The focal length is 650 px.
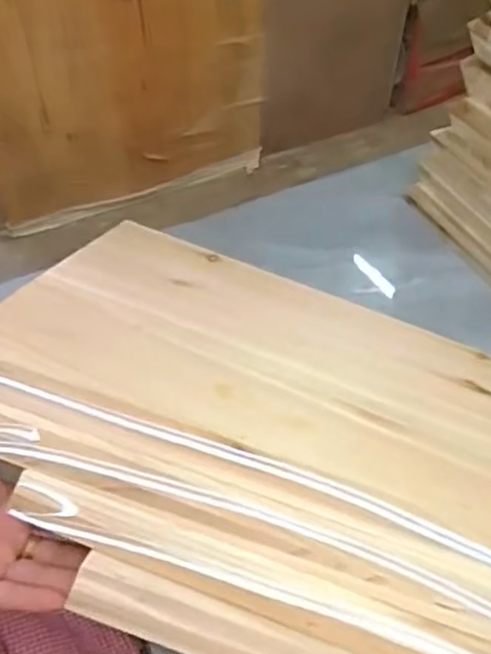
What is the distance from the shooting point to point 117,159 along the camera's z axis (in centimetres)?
65.1

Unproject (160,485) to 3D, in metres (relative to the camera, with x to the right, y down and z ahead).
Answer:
(-0.051, 0.096, 0.390)

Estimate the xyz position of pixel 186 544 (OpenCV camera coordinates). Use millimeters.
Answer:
(-34, 128, 378)

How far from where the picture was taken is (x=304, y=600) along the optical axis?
1.174 feet

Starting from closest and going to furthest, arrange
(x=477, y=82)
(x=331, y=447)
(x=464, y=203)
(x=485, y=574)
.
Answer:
(x=485, y=574) < (x=331, y=447) < (x=477, y=82) < (x=464, y=203)

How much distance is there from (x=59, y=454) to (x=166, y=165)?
0.379m

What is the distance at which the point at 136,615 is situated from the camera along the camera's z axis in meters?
0.366

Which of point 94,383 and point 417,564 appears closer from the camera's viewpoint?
point 417,564

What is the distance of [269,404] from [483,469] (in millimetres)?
144

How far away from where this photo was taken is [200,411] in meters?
0.418

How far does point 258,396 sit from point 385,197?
1.194 feet

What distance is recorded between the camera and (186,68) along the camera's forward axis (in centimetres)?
62.4

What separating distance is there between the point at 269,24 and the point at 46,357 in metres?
0.393

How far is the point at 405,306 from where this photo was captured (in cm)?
61.8

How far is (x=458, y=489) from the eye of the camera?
0.386m

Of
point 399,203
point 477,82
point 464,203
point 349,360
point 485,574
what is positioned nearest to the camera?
point 485,574

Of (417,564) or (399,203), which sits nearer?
(417,564)

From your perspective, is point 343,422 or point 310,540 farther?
point 343,422

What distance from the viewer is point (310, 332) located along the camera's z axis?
1.607ft

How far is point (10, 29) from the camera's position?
1.739 feet

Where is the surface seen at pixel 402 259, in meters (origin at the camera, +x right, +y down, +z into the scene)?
(0.159, -0.068, 0.645)

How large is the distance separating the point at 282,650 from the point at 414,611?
76mm

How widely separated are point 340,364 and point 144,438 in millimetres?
150
